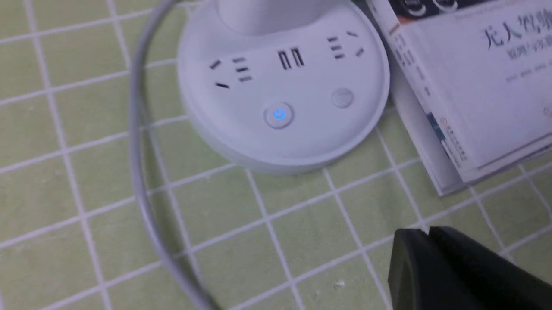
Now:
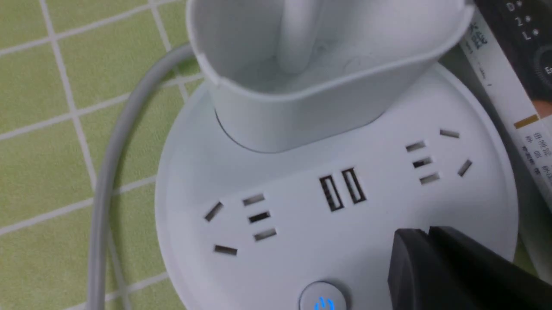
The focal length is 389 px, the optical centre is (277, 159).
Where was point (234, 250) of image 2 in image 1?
[227, 86]
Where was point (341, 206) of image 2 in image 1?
[290, 67]
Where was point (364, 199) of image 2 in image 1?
[303, 64]
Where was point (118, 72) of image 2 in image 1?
out of view
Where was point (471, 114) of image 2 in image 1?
[364, 25]
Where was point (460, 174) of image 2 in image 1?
[357, 54]
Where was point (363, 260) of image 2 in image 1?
[303, 95]
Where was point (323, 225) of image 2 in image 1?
[279, 76]
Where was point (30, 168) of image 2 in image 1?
[82, 49]
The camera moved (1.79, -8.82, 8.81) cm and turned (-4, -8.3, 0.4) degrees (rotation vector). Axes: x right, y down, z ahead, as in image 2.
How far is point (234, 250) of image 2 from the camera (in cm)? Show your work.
In image 1: (227, 86)
Lens distortion: small
Corrected for the turn = (227, 86) rotated by (4, 8.3, -0.4) degrees = (283, 58)
Disparity in y = 58 - 250 = -192 px
Pixels from centre = 58 - 159 = -101 px
Depth = (focal length · move down - pixels from centre · move ahead) / disparity = (389 · (-8.82) - (-101) · 8.81) / (-192) = (-3430.98 - (-889.81)) / (-192) = -2541.17 / (-192) = 13.2 cm
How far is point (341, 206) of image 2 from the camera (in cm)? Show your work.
In image 1: (290, 67)
Lens distortion: small
Corrected for the turn = (290, 67) rotated by (4, 8.3, -0.4) degrees = (347, 36)
Disparity in y = 36 - 206 = -170 px
Pixels from centre = 36 - 159 = -123 px
Depth = (focal length · move down - pixels from centre · move ahead) / disparity = (389 · (-8.82) - (-123) · 8.81) / (-170) = (-3430.98 - (-1083.63)) / (-170) = -2347.35 / (-170) = 13.8 cm
